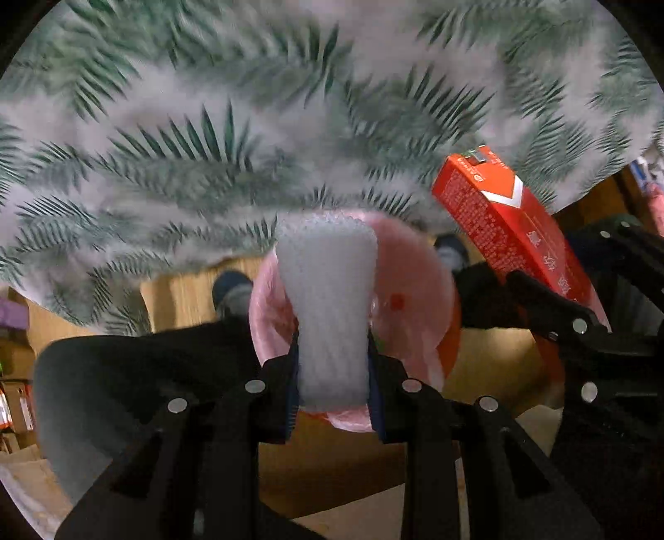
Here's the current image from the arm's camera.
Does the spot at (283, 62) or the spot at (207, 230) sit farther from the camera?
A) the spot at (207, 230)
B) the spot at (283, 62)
A
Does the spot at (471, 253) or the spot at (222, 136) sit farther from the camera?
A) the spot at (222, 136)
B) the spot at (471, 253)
B
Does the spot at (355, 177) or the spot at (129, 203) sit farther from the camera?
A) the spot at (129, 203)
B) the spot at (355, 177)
B
